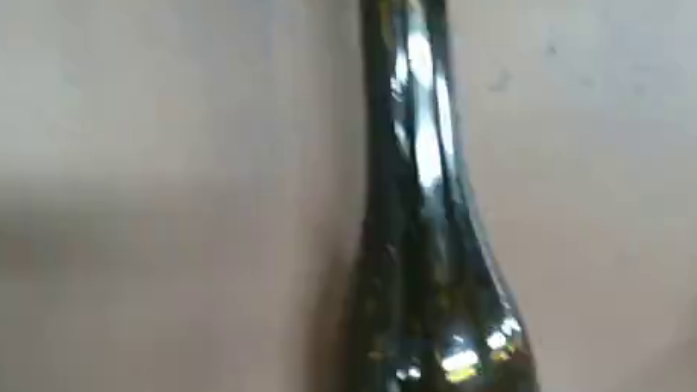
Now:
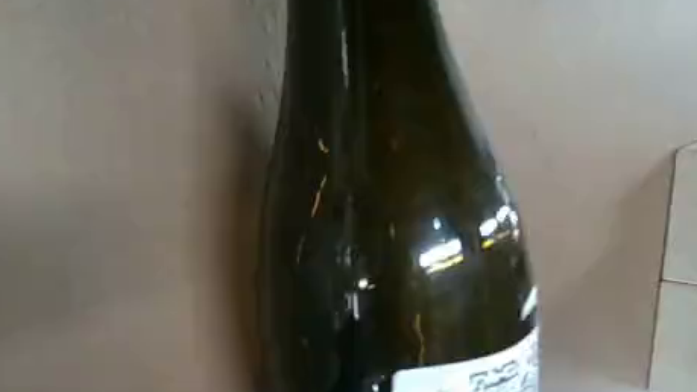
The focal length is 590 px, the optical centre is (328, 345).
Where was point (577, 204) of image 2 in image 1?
[655, 296]
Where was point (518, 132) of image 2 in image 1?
[595, 239]
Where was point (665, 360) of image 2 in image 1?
out of view
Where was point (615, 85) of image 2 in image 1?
out of view
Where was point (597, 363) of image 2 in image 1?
out of view
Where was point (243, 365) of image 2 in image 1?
out of view
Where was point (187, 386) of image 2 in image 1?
out of view
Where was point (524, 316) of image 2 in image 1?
out of view
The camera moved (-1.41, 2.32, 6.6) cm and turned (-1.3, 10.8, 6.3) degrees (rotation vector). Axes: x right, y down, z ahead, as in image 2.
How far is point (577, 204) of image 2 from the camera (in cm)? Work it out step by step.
Match in image 1: (655, 296)
Lens distortion: small
Corrected for the turn = (655, 296) rotated by (1.3, -10.8, -6.3) degrees = (516, 260)
Disparity in x = 516 − 577 = -61 px
Pixels from centre = 516 − 328 = 188 px
Depth = (focal length × move right − pixels from centre × move ahead) ÷ disparity = (590 × (-1.41) − 188 × 6.6) ÷ (-61) = (-831.9 − 1240.8) ÷ (-61) = -2072.7 ÷ (-61) = 34.0 cm
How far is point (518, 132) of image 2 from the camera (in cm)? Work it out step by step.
Match in image 1: (595, 239)
Lens distortion: small
Corrected for the turn = (595, 239) rotated by (1.3, -10.8, -6.3) degrees = (458, 211)
Disparity in y = 211 − 132 = 79 px
Pixels from centre = 211 − 345 = -134 px
Depth = (focal length × move down − pixels from centre × move ahead) ÷ disparity = (590 × 2.32 − (-134) × 6.6) ÷ 79 = (1368.8 − (-884.4)) ÷ 79 = 2253.2 ÷ 79 = 28.5 cm
